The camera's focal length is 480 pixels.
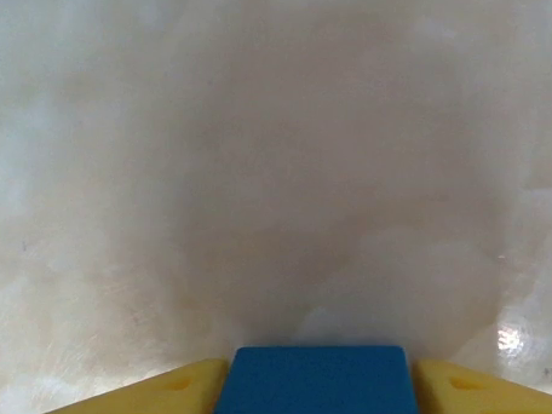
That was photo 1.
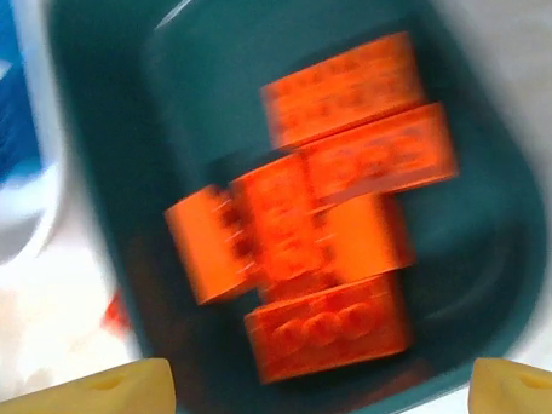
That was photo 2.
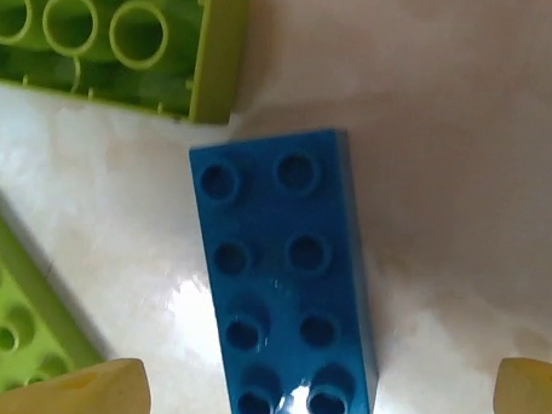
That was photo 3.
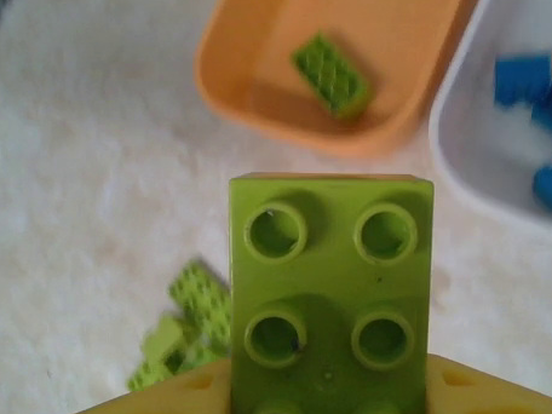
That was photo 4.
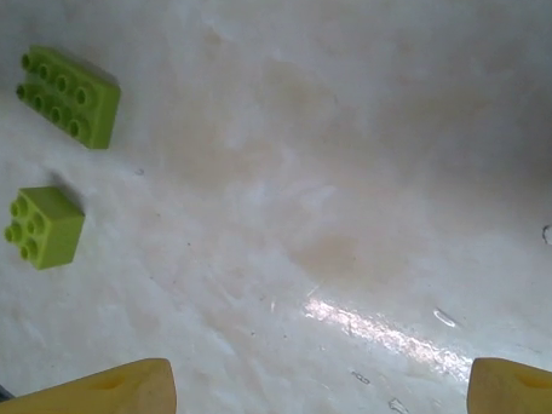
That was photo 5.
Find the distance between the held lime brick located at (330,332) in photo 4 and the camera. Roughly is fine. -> Roughly 73 mm
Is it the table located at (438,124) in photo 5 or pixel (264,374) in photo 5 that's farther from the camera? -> Pixel (264,374) in photo 5
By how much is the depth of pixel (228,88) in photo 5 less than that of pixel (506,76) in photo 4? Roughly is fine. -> 89 mm
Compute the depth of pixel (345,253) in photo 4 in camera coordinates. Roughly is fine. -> Roughly 72 mm
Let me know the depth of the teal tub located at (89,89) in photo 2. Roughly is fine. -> Roughly 243 mm
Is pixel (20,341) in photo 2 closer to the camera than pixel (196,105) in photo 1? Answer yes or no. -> No
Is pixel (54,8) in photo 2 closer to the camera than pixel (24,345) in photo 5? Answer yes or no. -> Yes
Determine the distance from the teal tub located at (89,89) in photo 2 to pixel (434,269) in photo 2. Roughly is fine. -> Roughly 187 mm
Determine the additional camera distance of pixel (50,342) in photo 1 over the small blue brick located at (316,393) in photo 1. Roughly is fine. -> Roughly 26 mm
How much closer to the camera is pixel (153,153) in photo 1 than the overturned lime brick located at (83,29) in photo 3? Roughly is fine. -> 21 mm
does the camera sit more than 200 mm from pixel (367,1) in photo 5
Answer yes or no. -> No
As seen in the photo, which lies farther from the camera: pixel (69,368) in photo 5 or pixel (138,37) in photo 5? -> Pixel (69,368) in photo 5
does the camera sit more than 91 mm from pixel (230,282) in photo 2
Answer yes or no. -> Yes
